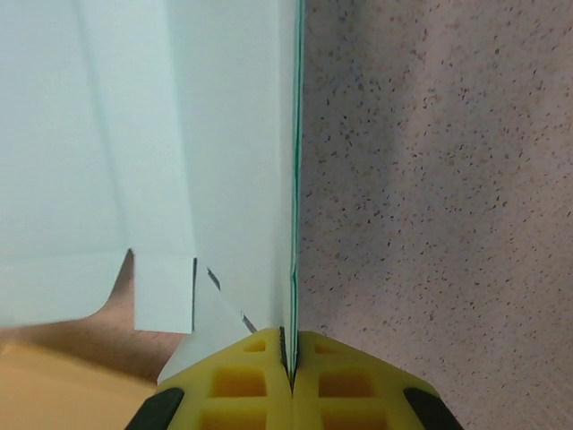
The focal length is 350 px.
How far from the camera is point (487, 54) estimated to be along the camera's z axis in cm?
21.0

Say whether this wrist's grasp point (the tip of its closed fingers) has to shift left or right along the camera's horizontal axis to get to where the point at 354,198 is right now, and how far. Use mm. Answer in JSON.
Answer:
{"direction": "right", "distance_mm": 43}

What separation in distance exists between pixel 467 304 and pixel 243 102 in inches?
10.07

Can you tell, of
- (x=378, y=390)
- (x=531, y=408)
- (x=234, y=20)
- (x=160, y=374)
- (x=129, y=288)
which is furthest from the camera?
(x=531, y=408)

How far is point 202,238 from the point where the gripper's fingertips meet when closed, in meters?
0.113

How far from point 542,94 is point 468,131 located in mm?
56

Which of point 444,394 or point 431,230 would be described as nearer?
point 431,230

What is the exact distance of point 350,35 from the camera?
0.188 metres

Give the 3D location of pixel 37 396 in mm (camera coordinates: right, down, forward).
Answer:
(-148, 105, 205)

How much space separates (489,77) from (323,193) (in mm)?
126

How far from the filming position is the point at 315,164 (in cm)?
21.4

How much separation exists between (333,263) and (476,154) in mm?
124

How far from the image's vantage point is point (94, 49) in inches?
6.07

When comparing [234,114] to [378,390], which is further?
[234,114]

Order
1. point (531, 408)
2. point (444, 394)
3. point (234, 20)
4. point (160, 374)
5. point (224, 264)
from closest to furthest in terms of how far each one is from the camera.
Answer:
point (234, 20)
point (224, 264)
point (160, 374)
point (444, 394)
point (531, 408)

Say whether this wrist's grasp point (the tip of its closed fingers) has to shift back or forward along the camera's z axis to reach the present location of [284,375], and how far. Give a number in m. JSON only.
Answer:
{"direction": "back", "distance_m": 0.026}

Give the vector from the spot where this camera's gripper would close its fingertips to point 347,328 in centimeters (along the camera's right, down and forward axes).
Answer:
(4.6, 5.3, 18.5)

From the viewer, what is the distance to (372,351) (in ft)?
0.973

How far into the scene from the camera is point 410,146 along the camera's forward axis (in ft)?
0.737

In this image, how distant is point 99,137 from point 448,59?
0.198 m

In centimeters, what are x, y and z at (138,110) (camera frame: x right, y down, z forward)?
(-7.2, -5.2, 16.7)

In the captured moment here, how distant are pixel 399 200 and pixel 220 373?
197 millimetres

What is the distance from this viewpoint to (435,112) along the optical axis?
0.219 m

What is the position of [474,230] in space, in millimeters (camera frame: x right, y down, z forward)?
(143, 9, 267)

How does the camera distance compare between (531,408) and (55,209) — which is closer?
(55,209)

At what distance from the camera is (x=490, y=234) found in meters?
0.273

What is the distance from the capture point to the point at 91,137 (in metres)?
0.166
